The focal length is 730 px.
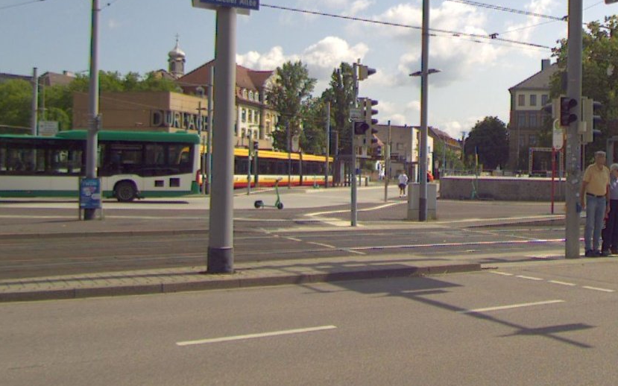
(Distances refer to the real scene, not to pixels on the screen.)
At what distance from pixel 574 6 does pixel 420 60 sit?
11.0m

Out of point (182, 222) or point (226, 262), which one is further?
point (182, 222)

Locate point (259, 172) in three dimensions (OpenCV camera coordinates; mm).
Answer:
(-4168, -1733, 65298)

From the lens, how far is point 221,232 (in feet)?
34.9

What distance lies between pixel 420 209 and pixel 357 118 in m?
4.33

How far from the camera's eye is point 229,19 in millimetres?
10676

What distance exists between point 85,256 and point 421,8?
15.0 m

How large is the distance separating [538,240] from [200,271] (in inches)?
369

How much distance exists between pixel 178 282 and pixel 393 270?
315cm

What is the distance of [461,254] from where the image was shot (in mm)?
13073

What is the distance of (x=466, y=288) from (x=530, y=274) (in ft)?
5.09

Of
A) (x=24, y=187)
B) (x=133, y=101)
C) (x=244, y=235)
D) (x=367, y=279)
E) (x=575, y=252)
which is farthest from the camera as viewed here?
(x=133, y=101)

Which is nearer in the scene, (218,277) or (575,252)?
(218,277)

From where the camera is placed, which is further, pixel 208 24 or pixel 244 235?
pixel 244 235

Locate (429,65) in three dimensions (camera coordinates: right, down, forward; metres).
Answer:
(3.95, -4.03, 23.69)

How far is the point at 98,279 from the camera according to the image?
9577mm

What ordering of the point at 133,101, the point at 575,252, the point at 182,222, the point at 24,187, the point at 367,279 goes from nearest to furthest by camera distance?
1. the point at 367,279
2. the point at 575,252
3. the point at 182,222
4. the point at 24,187
5. the point at 133,101

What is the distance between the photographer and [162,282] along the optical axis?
958 centimetres

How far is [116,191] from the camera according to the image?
35.5m

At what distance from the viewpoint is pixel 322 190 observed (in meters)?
46.9

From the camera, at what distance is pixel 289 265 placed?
35.2ft

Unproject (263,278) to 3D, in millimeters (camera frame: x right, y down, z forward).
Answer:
(-581, 1099, 10126)

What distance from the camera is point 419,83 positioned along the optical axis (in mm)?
24142
